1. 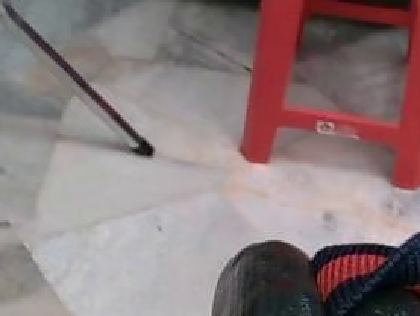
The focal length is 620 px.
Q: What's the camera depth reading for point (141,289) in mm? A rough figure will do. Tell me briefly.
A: Somewhere near 945 mm.
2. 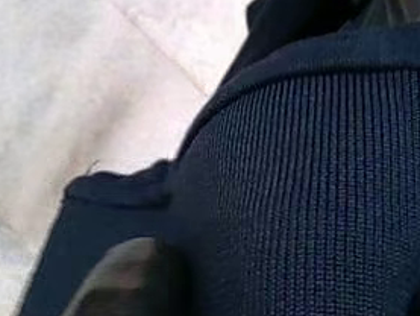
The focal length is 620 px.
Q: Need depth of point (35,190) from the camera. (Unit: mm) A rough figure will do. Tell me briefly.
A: Around 799 mm.
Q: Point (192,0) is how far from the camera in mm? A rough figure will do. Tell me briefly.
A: Depth: 939 mm.
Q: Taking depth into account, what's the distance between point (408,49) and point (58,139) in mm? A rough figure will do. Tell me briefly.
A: Around 773 mm.
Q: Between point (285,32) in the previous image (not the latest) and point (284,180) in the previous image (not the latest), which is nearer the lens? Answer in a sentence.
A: Point (285,32) in the previous image (not the latest) is closer.
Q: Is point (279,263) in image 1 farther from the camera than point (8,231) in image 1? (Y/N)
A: N
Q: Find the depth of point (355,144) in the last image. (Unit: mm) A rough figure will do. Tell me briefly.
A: 83 mm or so.
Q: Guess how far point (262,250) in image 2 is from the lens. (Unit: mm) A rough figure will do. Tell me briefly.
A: Looks like 81 mm.
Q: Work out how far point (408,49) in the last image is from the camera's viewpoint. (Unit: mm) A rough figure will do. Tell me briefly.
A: Somewhere near 89 mm.
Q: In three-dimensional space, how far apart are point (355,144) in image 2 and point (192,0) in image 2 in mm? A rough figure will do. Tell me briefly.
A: About 886 mm.
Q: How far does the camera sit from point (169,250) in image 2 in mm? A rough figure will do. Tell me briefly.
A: Around 95 mm.
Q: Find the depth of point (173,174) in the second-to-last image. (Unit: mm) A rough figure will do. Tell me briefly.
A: About 1090 mm.
